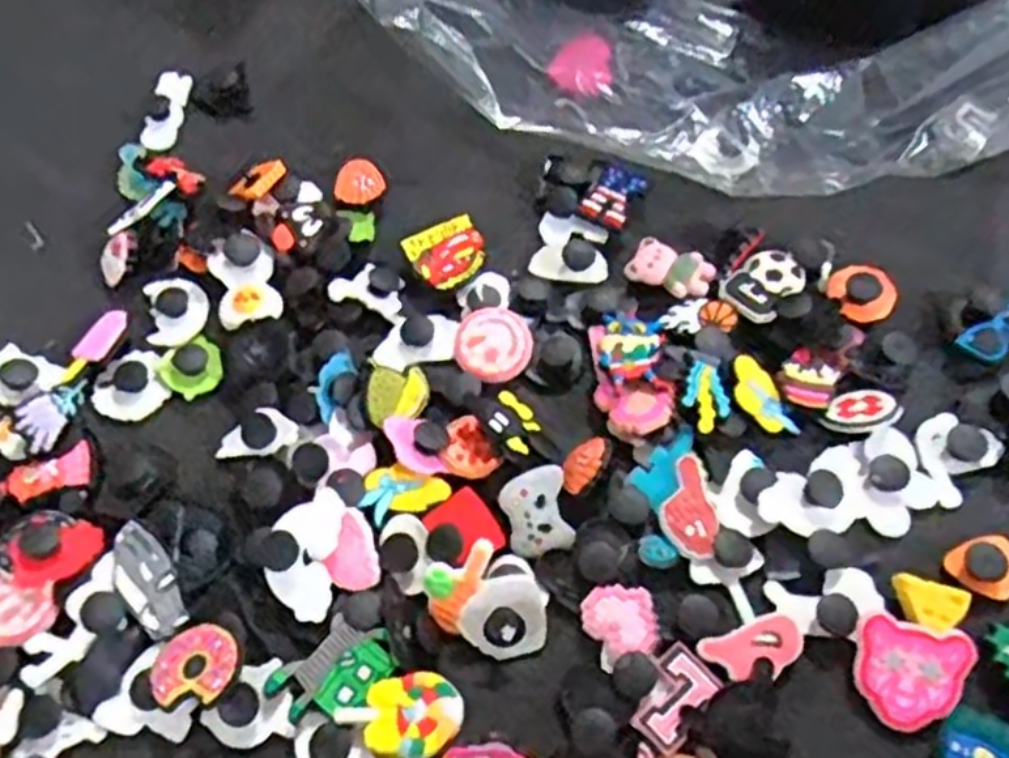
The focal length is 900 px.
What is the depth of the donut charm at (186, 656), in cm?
25.4
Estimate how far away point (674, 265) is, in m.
0.311
